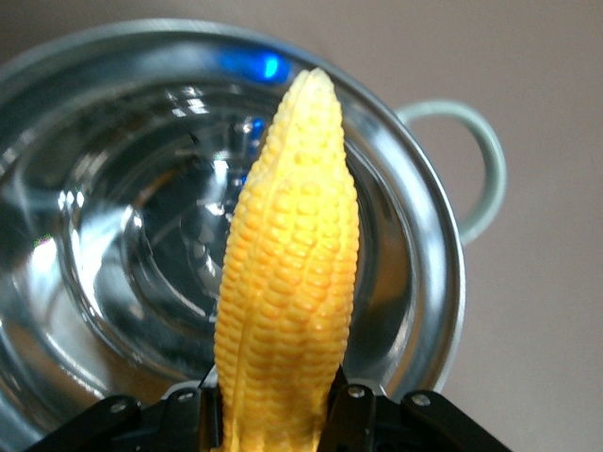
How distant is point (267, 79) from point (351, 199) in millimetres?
69

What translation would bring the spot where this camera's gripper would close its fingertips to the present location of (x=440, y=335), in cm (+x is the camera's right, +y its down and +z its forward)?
(7.5, -0.9, 0.8)

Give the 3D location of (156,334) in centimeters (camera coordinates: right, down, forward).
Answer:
(-9.6, 7.0, 23.6)

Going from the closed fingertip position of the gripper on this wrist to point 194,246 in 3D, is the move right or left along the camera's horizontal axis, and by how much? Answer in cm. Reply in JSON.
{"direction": "left", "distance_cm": 6.5}

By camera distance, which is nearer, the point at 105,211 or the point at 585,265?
the point at 105,211

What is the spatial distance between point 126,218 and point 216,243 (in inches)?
2.30

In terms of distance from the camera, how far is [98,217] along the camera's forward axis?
212 millimetres

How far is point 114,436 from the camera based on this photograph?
100mm

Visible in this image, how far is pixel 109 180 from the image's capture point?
20.7cm

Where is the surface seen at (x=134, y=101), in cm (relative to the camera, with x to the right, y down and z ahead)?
(-7.7, -5.8, 16.5)

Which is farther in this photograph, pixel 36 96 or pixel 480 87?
pixel 480 87

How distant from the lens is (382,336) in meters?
0.186

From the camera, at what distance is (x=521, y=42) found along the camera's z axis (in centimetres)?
27.6

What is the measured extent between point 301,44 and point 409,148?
15.8 centimetres

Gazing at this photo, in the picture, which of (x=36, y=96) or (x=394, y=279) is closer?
(x=36, y=96)

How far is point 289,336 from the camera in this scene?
0.108 m

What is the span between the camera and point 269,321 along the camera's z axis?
0.352 ft

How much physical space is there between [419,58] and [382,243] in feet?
0.543

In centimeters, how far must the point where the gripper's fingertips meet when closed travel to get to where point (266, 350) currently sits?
5.9

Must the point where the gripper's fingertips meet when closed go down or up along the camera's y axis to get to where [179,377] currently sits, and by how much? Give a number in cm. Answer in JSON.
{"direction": "down", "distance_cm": 3.4}

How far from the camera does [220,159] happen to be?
9.11 inches

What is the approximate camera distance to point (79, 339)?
20.1 cm

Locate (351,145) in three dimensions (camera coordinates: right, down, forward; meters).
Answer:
(0.021, -0.036, 0.159)

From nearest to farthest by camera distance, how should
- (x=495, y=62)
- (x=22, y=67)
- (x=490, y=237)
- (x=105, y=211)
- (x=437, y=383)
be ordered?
(x=22, y=67), (x=437, y=383), (x=105, y=211), (x=495, y=62), (x=490, y=237)

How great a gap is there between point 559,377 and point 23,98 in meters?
0.468

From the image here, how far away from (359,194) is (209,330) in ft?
0.459

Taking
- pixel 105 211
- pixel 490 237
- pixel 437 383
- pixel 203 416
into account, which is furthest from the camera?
pixel 490 237
